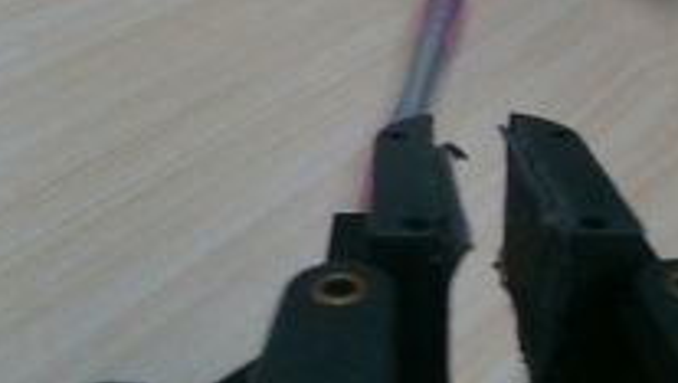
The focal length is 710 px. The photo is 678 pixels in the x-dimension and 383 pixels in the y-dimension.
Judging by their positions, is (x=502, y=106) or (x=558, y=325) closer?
(x=558, y=325)

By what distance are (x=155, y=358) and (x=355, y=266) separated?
97 mm

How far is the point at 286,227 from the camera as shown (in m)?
0.18

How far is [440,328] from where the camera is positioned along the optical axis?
8.0 centimetres

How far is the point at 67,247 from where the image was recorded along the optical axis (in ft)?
0.57

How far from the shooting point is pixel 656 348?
0.209 feet

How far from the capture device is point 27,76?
0.21 meters

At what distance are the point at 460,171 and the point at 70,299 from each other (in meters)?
0.10

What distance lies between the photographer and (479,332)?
0.17 meters

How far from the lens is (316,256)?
0.18 metres

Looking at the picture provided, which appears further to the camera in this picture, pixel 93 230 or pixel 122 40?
pixel 122 40

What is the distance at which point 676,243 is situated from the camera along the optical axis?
0.621ft

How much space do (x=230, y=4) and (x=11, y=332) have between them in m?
0.12

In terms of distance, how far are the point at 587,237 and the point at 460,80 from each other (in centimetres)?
15.4

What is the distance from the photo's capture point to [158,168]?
0.626 feet

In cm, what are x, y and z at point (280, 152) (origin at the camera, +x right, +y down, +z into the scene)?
(-1.6, -1.1, 19.8)

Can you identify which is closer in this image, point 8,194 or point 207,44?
point 8,194

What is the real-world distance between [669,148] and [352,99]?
100 millimetres

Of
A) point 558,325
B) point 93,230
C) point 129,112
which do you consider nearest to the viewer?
point 558,325

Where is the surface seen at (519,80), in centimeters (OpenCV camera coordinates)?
(5.8, -3.6, 22.4)

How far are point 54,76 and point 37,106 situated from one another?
1.2 centimetres

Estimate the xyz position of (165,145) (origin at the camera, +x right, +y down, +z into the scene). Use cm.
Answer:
(-4.6, -1.3, 19.6)

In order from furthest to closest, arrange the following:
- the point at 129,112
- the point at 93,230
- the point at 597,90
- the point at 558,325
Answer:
the point at 597,90 > the point at 129,112 > the point at 93,230 > the point at 558,325
